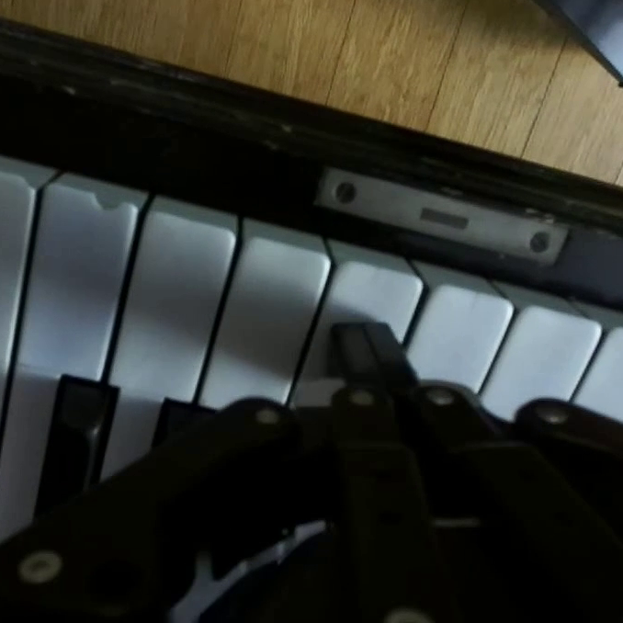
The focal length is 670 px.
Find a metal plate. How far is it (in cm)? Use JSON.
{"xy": [441, 217], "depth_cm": 17.9}
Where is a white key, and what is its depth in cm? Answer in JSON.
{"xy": [376, 291], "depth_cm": 16.5}
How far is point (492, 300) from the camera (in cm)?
16.6
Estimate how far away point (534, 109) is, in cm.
85.5
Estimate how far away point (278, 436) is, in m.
0.12
